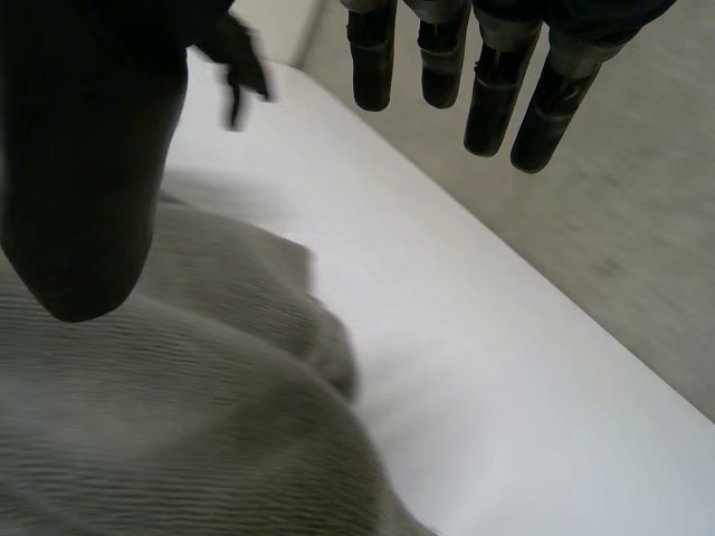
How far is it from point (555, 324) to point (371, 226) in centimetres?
28.5

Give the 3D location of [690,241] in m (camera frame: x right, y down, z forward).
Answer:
(0.433, -0.029, 0.559)

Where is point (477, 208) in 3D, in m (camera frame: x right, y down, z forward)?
(0.212, -0.096, 0.754)

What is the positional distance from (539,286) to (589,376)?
0.516 feet

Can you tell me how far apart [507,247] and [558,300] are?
0.118 m

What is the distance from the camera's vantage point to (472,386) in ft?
1.521

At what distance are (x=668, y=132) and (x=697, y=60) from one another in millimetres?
85

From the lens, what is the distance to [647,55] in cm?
56.7

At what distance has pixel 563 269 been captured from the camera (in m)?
0.671

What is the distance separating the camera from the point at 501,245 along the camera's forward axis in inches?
27.91

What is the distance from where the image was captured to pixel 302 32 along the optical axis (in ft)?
3.161

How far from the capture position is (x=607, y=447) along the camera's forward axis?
0.466m

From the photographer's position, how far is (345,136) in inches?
31.46

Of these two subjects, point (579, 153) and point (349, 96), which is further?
point (349, 96)

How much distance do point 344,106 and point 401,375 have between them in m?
0.661

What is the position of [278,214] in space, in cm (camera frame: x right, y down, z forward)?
(-9.5, -6.2, 55.8)

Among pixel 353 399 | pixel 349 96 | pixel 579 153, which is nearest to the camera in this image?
pixel 353 399

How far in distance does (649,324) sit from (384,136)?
0.550m

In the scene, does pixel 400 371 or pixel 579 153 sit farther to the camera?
pixel 579 153

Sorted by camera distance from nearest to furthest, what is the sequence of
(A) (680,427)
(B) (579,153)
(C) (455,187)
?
(A) (680,427) → (B) (579,153) → (C) (455,187)

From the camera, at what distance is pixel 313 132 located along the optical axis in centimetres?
75.9

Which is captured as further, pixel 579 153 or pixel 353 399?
pixel 579 153

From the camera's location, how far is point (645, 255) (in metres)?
0.595
